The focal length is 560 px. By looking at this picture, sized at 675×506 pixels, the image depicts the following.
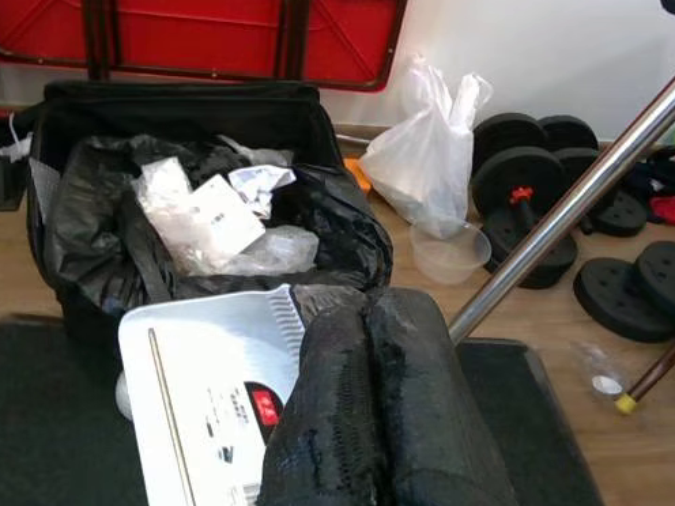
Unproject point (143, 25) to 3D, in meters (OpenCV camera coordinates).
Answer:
(-0.393, -0.462, 1.102)

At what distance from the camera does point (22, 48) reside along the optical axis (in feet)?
3.601

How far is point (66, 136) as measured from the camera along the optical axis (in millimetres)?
882

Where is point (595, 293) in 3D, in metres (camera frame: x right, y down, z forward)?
(0.530, 0.082, 1.145)

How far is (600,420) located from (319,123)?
707mm

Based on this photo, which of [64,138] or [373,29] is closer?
[64,138]

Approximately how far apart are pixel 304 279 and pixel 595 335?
2.123 ft

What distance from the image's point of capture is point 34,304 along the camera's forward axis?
3.070ft

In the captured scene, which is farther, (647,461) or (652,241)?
(652,241)

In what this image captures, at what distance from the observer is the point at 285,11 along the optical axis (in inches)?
43.81

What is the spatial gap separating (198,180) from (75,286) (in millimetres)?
294

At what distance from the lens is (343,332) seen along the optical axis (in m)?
0.087

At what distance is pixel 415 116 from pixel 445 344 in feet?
3.947

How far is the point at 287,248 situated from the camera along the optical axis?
83.6 cm

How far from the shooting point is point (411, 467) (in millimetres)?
64

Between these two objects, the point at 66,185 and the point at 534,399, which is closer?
the point at 66,185

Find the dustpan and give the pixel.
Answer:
[202, 392]

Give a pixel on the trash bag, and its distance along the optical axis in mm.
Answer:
[168, 216], 866 mm

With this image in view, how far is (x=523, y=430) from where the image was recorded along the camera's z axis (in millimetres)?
911
